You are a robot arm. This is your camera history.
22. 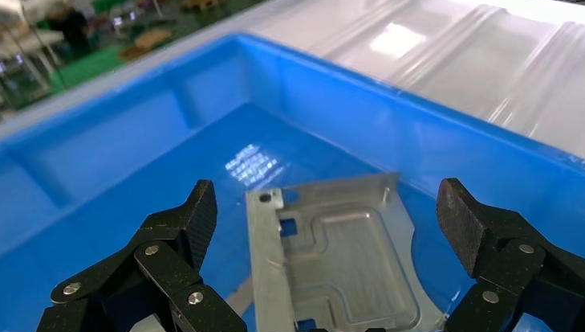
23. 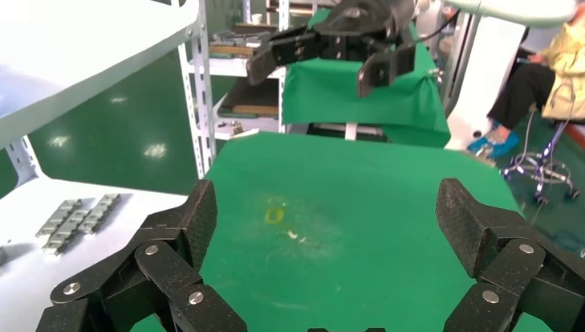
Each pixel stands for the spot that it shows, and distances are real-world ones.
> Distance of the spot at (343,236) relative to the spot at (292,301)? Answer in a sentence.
The distance is about 18.6 cm.
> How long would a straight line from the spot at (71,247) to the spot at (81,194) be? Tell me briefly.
Roughly 17.9 cm in a straight line.
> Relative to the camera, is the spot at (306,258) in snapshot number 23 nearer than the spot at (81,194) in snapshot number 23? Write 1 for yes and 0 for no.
1
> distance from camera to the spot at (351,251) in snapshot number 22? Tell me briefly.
About 27.8 cm from the camera.
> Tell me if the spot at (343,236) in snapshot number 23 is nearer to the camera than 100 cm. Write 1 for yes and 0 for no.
1
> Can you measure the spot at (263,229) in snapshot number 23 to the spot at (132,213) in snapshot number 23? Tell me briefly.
Looks like 31.9 cm.
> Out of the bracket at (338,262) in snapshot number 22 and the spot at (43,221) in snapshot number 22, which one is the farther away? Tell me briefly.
the spot at (43,221) in snapshot number 22
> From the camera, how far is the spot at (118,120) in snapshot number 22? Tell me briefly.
Somewhere near 34.4 cm.
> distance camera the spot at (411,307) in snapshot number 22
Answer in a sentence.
I'd estimate 24.2 cm.
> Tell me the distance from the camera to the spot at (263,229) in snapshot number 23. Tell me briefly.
71.4 cm or so.
